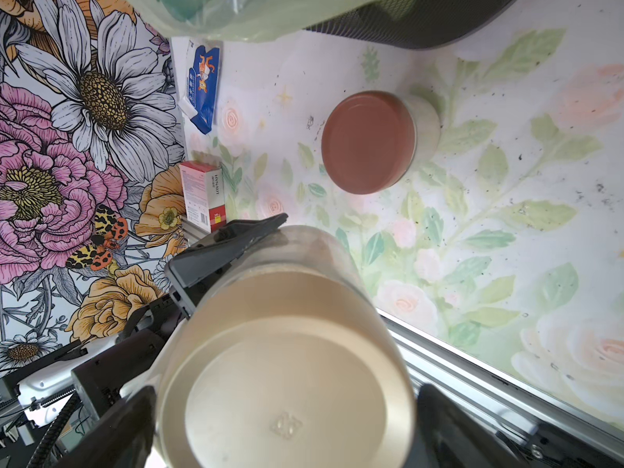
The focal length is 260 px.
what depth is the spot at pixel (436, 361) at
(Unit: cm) 39.8 cm.
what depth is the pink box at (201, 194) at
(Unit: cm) 54.1 cm.
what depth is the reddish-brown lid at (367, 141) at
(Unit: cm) 23.6 cm.
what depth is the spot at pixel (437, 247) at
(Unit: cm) 34.8 cm.
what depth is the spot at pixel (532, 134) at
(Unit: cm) 26.7 cm.
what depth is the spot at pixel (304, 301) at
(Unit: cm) 8.2 cm.
